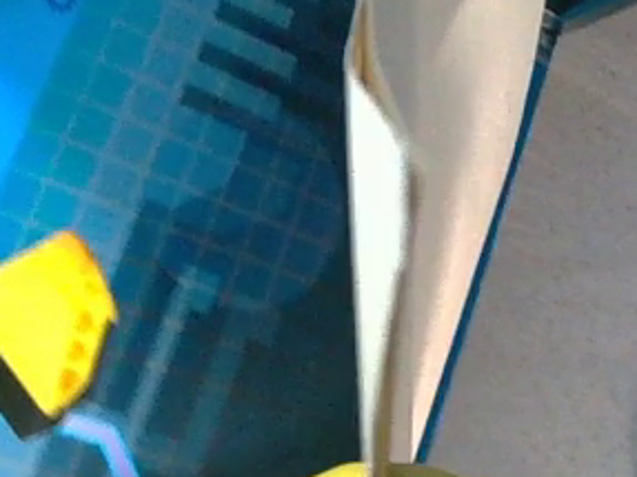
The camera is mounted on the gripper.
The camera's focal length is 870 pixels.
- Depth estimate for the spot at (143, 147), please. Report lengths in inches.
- ~29.8 in.
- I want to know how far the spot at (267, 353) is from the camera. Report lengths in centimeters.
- ~78.3 cm.
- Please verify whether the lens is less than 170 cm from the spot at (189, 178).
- Yes.
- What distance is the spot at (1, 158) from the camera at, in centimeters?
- ~71.8 cm.
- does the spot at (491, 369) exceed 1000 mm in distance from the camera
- No.
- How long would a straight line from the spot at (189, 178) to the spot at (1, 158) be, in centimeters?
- ~15.3 cm.
